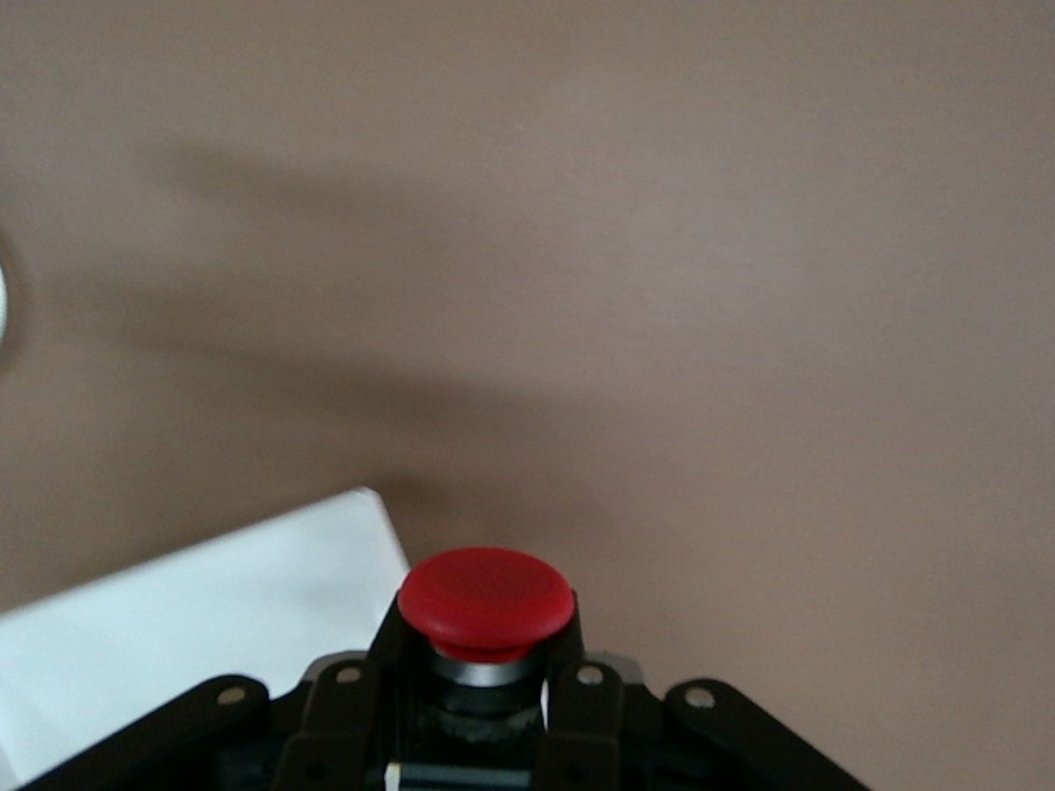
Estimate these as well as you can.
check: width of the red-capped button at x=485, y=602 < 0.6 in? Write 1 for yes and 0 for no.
0
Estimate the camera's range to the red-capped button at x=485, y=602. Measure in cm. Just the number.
13.6
